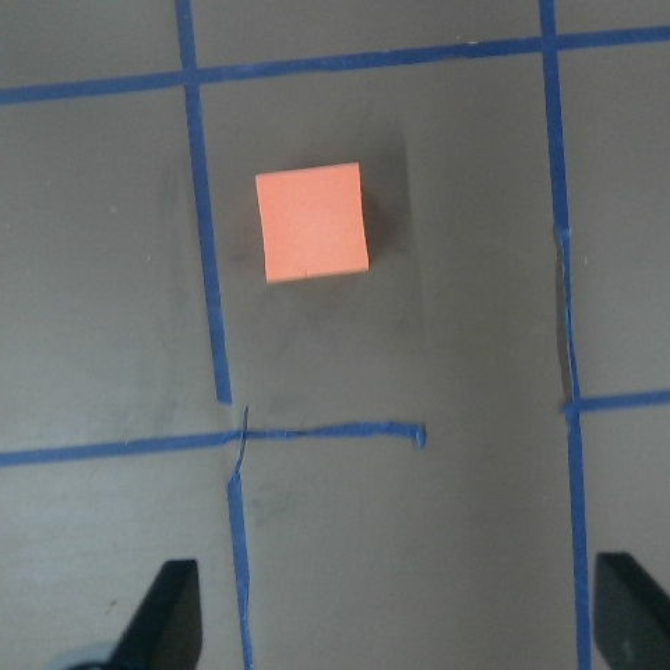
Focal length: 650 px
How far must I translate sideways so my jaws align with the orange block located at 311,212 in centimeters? left 3.3 cm
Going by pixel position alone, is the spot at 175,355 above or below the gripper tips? above
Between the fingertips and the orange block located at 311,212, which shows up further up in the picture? the orange block located at 311,212
